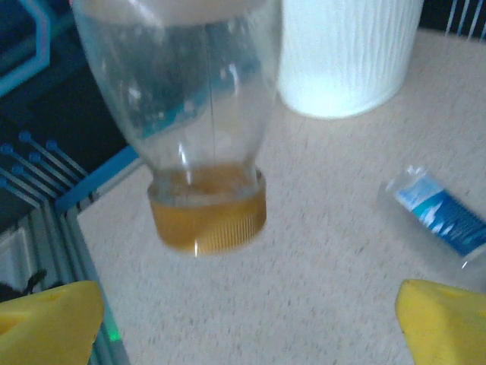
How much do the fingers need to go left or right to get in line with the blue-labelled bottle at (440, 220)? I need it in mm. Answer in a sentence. In the left-right direction, the blue-labelled bottle at (440, 220) is displaced from the claw by 189 millimeters to the right.
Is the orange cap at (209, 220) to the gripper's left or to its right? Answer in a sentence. To center on the orange cap at (209, 220), the arm must translate left.
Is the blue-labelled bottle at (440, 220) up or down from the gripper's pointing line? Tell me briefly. Move the gripper down.
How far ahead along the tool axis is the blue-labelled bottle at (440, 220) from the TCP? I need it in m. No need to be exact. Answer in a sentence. Counting only the direction the gripper points, the blue-labelled bottle at (440, 220) is ahead of the jaw tips by 0.17 meters.
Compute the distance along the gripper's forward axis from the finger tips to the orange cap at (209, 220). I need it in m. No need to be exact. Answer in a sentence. Measured along the approach axis, the fingertips are short of the orange cap at (209, 220) by 0.01 meters.
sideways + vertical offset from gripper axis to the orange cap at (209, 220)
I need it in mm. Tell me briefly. Shift 12 millimeters to the left and 22 millimeters up.
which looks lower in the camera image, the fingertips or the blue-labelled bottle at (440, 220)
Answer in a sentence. The fingertips are lower in the camera image.
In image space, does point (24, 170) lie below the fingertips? No.
